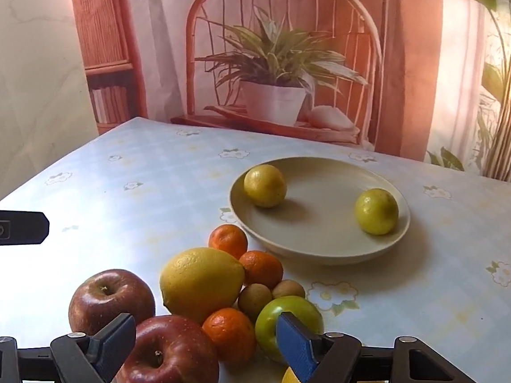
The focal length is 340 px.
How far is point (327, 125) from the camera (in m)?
0.600
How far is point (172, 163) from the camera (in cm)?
48.5
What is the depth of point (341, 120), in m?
0.584
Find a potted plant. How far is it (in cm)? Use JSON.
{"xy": [277, 64], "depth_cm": 57.4}
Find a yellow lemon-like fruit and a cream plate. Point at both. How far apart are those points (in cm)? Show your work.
Yellow lemon-like fruit: pixel (200, 282), depth: about 22.5 cm
Cream plate: pixel (314, 225), depth: about 33.2 cm
Offset in the image plane: about 12.4 cm
Depth offset = 33.2 - 22.5 = 10.7 cm
Total distance = sqrt(offset in the image plane^2 + depth offset^2) = sqrt(12.4^2 + 10.7^2) = 16.4 cm
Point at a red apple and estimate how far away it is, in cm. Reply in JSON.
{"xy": [113, 292], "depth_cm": 21.9}
